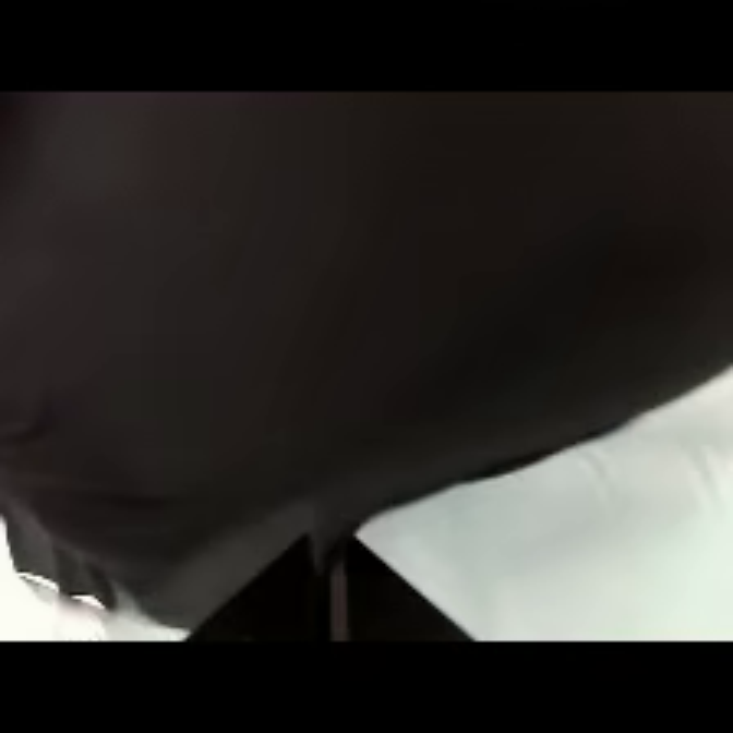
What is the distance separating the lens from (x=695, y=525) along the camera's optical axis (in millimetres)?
251

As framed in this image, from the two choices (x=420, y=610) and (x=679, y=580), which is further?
(x=679, y=580)

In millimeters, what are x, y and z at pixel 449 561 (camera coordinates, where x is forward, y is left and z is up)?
(327, -57, -67)

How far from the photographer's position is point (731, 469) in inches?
9.42

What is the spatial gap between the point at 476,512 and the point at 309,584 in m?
0.168

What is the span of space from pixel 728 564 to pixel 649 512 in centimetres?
2.8

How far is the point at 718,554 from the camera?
24.9 cm

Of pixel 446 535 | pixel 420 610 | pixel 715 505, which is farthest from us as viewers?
pixel 446 535

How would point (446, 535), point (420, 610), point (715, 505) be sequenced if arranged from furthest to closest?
point (446, 535)
point (715, 505)
point (420, 610)

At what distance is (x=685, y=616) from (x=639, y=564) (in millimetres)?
22

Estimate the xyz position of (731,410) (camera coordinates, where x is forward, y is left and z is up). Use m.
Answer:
(0.237, -0.130, -0.001)

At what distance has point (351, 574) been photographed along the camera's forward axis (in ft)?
0.534

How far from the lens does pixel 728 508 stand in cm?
24.2

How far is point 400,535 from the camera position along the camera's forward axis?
0.343m

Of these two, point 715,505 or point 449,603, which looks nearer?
point 715,505

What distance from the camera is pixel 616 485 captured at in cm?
26.7

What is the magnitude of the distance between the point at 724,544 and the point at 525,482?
2.83 inches

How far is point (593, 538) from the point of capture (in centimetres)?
27.8

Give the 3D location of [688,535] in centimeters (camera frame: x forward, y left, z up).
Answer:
(25.3, -12.5, -4.3)

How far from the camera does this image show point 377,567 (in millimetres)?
166
